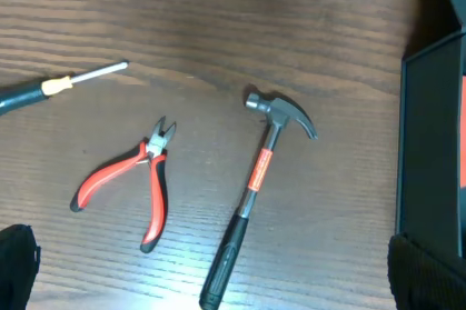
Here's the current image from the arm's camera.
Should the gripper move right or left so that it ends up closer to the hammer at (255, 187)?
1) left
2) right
2) right
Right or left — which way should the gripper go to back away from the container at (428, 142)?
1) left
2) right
1) left
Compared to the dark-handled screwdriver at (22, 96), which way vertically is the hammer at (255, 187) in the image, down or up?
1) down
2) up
1) down
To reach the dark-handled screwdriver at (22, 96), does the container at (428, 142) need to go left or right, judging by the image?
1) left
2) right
1) left
